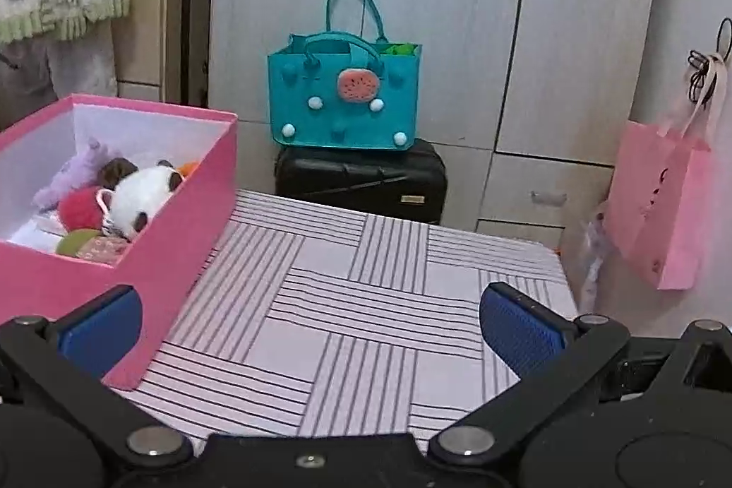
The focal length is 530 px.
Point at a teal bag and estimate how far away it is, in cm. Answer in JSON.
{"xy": [338, 88], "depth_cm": 100.5}
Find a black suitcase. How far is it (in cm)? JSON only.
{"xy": [397, 183], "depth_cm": 104.8}
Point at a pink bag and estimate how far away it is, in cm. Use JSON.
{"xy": [656, 219], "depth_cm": 82.9}
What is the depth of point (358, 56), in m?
1.00
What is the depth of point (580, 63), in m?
1.11
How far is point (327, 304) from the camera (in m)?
0.45
